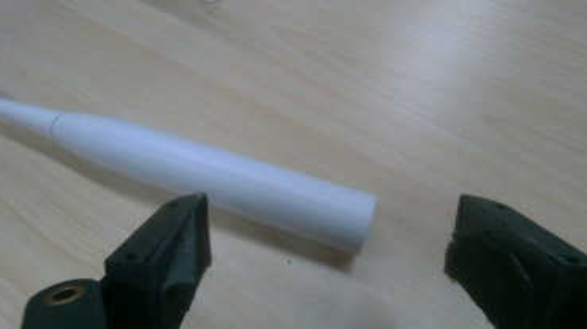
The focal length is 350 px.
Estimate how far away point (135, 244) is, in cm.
6.9
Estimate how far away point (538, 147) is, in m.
0.18
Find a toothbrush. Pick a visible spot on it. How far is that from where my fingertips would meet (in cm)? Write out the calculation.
Where the fingertips would meet: at (325, 209), depth ~ 11.2 cm
Toothbrush: at (318, 209), depth ~ 14.0 cm
Ahead = object depth - fingertip depth = 14.0 - 11.2 = 2.8 cm
Right of the fingertips ~ -0.1 cm
Down from the fingertips ~ 0.2 cm
Distance = sqrt(ahead**2 + right**2 + down**2) = sqrt(2.8**2 + (-0.1)**2 + 0.2**2) = 2.8 cm
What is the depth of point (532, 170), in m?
0.18
